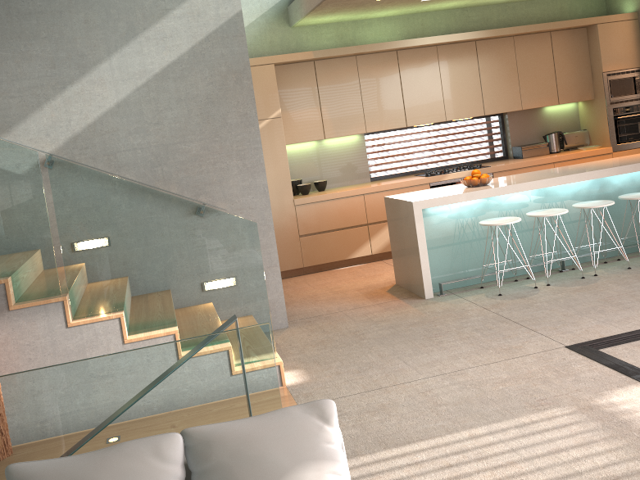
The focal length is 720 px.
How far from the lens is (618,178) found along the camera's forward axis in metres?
7.21

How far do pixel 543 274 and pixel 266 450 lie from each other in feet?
17.5

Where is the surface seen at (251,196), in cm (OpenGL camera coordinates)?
(-59, 38, -619)

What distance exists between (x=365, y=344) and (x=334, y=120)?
3.72m

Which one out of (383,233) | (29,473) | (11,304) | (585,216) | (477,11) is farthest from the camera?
(477,11)

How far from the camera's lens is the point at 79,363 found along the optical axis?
2.65m

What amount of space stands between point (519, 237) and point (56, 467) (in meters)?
5.66

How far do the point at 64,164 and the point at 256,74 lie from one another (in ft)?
12.8

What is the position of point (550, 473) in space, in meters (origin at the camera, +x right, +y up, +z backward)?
(1.04, -1.04, -3.40)

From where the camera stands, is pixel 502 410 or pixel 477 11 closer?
pixel 502 410

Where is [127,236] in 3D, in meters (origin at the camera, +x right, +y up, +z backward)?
(-1.25, 0.03, -4.70)

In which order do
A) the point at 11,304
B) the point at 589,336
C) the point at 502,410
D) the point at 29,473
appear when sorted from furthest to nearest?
1. the point at 589,336
2. the point at 11,304
3. the point at 502,410
4. the point at 29,473

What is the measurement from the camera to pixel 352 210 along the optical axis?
8.55 metres

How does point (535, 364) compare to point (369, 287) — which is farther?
point (369, 287)

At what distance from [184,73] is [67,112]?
1.00 meters

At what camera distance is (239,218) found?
486cm

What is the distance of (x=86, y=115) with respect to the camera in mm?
5793

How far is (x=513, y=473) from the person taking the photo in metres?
3.43

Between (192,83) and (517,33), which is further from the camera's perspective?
(517,33)

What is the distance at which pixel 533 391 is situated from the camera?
4.32 metres

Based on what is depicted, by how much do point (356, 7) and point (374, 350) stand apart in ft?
13.8

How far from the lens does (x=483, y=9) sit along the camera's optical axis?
930 centimetres

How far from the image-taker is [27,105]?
18.6 ft
